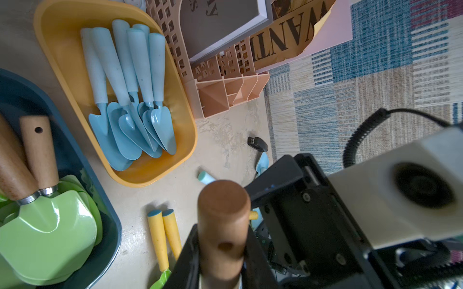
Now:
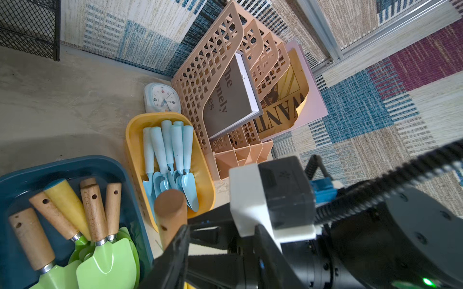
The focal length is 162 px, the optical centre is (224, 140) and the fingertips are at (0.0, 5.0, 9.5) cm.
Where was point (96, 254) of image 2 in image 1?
[24, 214]
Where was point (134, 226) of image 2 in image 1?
[86, 174]
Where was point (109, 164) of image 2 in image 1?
[13, 84]
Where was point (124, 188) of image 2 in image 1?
[54, 124]
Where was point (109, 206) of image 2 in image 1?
[31, 151]
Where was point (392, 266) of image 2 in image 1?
out of view
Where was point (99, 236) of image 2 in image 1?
[19, 194]
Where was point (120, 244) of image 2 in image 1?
[64, 198]
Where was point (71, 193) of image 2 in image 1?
out of view
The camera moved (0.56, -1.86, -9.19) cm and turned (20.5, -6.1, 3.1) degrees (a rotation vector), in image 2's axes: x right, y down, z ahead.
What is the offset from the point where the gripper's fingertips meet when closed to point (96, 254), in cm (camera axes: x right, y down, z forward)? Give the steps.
Match in image 1: (24, 214)
Lens distortion: small
With the camera's turn undone = (24, 214) rotated by (-20.5, 6.1, -3.1) degrees = (24, 298)
Shift in x = 24 - 96 = -72 px
Pixels from centre = 24 - 224 = -200 px
Depth = (focal length * move right - pixels from centre * move ahead) / shift = (162 * 0.56 - (-200) * (-9.19)) / (-72) = (90.72 - 1838) / (-72) = -1747.28 / (-72) = 24.3 cm
Right of the camera: about -19.3 cm
Down from the camera: about 16.1 cm
Offset = (right, down, depth) - fingertips = (-19.3, 16.1, 24.3) - (0.0, 5.0, 9.5) = (-19.3, 11.1, 14.8) cm
Would closing now pinch that exact spot? no
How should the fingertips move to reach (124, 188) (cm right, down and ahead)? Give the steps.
Match in image 1: (54, 124)
Lens distortion: small
With the camera's turn undone = (54, 124) rotated by (-20.5, 6.1, -3.1) degrees = (82, 190)
Shift in x = 82 - 124 = -42 px
Pixels from centre = 82 - 224 = -142 px
Depth = (focal length * move right - pixels from centre * move ahead) / shift = (162 * 0.56 - (-142) * (-9.19)) / (-42) = (90.72 - 1304.98) / (-42) = -1214.26 / (-42) = 28.9 cm
Right of the camera: about -17.9 cm
Down from the camera: about 8.0 cm
Offset = (right, down, depth) - fingertips = (-17.9, 8.0, 28.9) - (0.0, 5.0, 9.5) = (-17.9, 3.0, 19.4) cm
Would closing now pinch that exact spot? no
